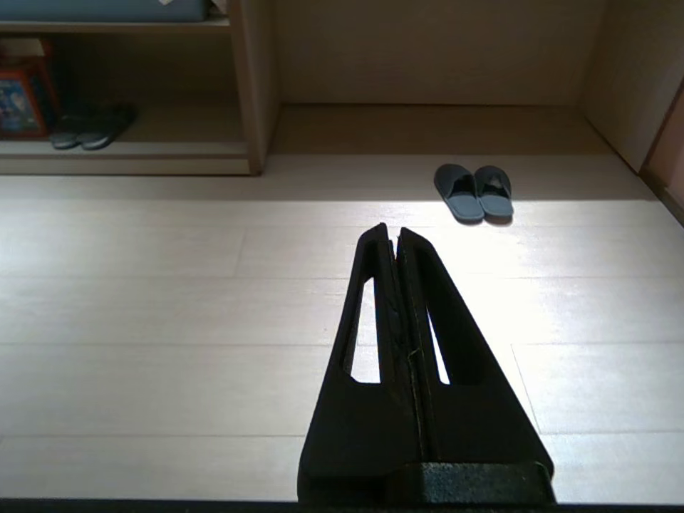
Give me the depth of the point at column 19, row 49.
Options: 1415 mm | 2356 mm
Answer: 1415 mm
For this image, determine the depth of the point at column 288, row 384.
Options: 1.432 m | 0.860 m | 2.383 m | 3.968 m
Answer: 0.860 m
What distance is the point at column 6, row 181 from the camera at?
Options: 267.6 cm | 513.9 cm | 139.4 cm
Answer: 139.4 cm
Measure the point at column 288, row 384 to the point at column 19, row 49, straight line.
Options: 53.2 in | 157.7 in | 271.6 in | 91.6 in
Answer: 53.2 in
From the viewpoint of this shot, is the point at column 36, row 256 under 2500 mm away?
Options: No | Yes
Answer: Yes
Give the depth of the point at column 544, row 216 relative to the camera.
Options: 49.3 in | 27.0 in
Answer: 49.3 in
